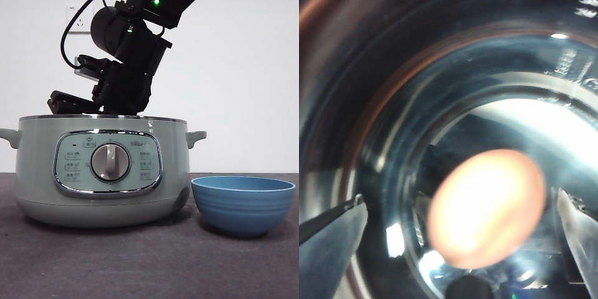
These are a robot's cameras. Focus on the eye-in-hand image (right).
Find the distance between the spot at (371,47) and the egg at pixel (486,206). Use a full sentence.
Measured in 3D, the distance from the spot at (371,47) to the egg at pixel (486,206) is 0.084m.
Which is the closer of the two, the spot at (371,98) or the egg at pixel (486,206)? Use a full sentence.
Between the spot at (371,98) and the egg at pixel (486,206), the one closer to the camera is the egg at pixel (486,206).
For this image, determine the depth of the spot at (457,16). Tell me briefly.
The spot at (457,16) is at a depth of 0.126m.
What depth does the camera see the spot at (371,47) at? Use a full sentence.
The camera's distance to the spot at (371,47) comes out to 0.125m.
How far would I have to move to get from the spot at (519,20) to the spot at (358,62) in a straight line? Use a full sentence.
Taking depth into account, the spot at (519,20) and the spot at (358,62) are 0.075m apart.
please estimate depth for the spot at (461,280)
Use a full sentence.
In camera coordinates, the spot at (461,280) has a depth of 0.100m.
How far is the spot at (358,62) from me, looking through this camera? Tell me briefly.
The spot at (358,62) appears at a camera distance of 0.127m.
